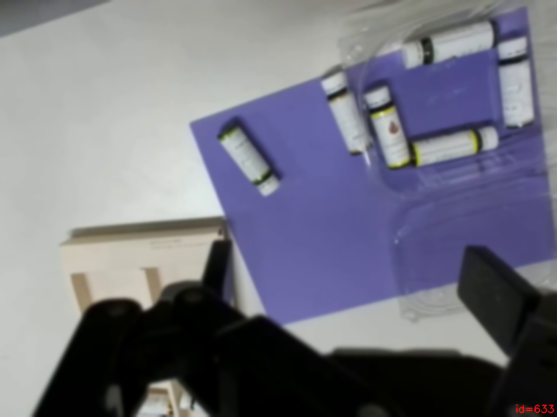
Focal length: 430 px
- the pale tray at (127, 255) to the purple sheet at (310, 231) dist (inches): 8.0
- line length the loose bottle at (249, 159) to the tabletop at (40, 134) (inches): 8.9
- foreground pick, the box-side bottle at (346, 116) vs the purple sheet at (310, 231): box-side bottle
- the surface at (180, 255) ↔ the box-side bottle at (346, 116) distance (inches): 8.9
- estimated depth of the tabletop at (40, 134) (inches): 17.6
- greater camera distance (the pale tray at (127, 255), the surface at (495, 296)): pale tray at (127, 255)
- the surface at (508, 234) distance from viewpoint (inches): 18.3
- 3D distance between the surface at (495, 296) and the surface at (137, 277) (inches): 16.9
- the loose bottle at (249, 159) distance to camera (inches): 16.9
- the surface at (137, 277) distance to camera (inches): 19.5
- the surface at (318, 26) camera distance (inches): 15.9
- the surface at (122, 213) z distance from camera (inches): 18.8
